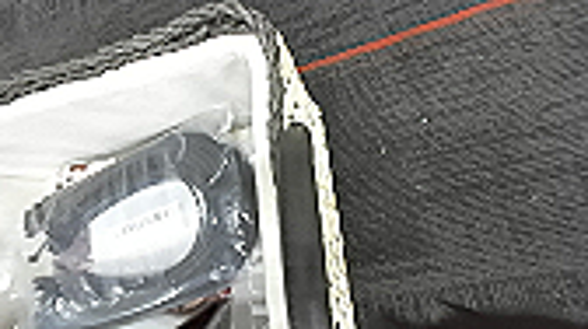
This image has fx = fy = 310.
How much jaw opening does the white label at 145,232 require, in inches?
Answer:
3.0 inches
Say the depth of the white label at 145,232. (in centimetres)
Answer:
28.8 centimetres
